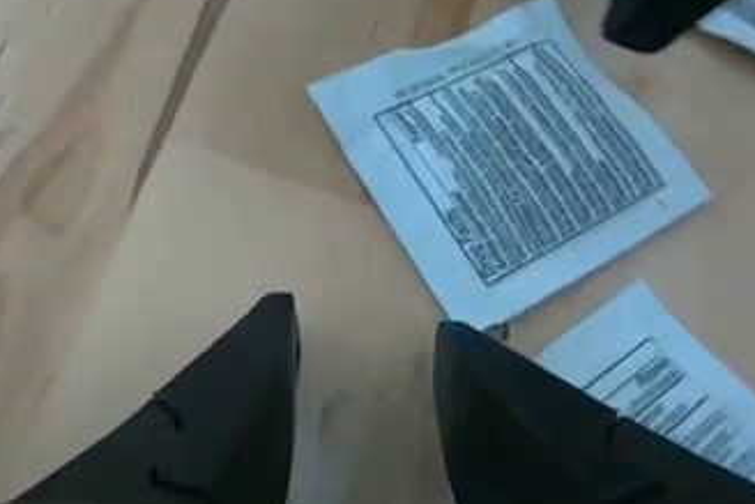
The left/right gap between the gripper fingers and the printed packet measures 27 mm to the right.
Measured in the wrist cam image, the printed packet's vertical distance from the end effector's aim line is 21 mm up.
